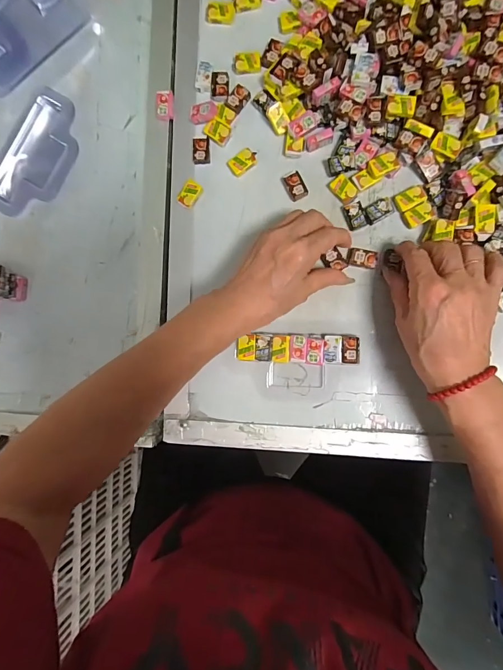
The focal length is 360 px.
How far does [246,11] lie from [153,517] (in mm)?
612

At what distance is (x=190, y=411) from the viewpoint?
37.3 cm

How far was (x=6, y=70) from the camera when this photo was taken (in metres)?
0.384

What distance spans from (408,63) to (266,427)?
1.172 ft

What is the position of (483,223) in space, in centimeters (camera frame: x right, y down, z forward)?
(20.8, -10.0, 31.3)

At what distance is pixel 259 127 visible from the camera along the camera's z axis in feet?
1.171

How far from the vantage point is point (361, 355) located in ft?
1.139

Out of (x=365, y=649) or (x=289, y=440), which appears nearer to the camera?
(x=365, y=649)

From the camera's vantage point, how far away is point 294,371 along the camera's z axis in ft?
1.160

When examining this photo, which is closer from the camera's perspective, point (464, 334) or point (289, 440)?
point (464, 334)

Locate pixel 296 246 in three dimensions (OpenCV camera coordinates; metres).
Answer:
(0.037, -0.071, 0.286)

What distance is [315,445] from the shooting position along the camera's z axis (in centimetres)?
35.0

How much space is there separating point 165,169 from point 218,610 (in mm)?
384

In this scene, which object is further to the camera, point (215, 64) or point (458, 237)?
point (215, 64)

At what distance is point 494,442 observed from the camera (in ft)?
0.824

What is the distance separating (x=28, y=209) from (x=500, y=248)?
48.0 centimetres

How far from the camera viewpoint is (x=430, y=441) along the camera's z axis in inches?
13.02

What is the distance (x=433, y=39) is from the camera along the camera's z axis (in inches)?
11.70

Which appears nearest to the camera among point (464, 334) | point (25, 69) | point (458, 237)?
point (464, 334)

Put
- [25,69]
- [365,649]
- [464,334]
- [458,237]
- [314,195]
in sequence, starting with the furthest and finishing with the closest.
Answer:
[25,69], [314,195], [458,237], [464,334], [365,649]

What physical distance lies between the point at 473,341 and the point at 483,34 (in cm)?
28.0

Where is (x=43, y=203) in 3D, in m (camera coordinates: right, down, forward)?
(-0.227, -0.144, 0.397)

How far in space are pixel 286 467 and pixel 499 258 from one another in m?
0.395
